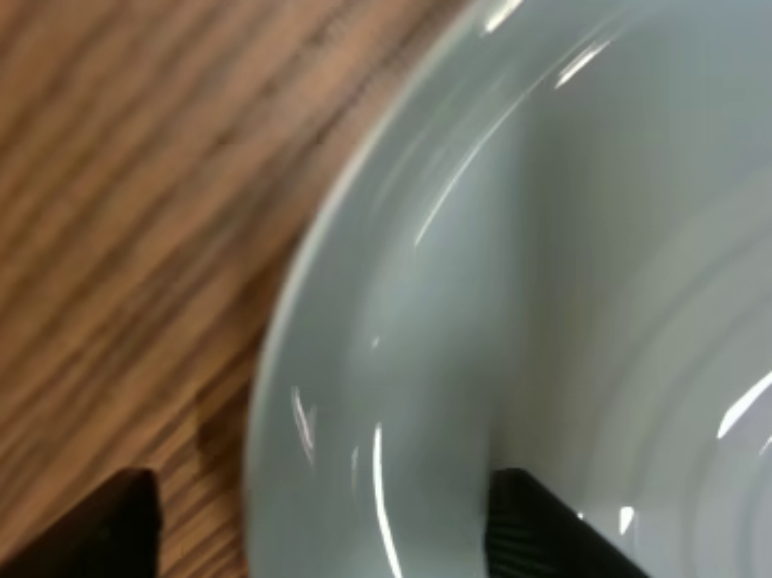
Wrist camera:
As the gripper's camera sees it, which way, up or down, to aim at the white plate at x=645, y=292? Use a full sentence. Going by the hand-eye camera, the hand must shift toward the white plate up.
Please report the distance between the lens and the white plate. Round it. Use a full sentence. Measured from the camera, the white plate is 3 inches away.
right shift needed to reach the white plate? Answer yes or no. Yes
